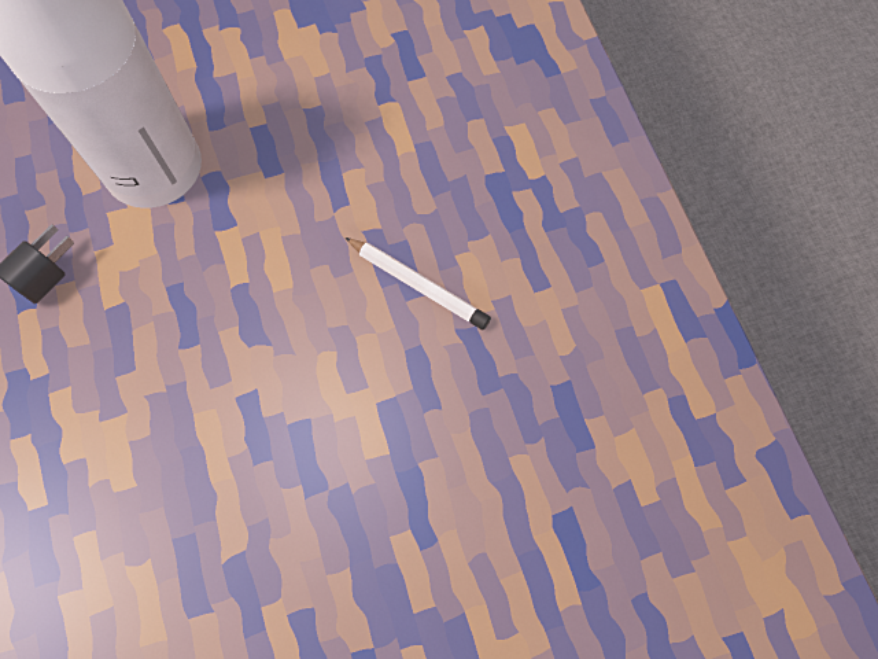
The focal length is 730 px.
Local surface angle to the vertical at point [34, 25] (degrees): 26°
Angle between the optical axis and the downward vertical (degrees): 19°
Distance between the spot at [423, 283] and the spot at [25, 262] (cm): 22.9 centimeters
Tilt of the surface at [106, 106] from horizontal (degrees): 90°
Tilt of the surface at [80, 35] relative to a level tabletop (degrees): 64°
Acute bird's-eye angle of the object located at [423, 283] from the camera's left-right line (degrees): 33°
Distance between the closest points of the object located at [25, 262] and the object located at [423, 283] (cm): 16.2 centimeters
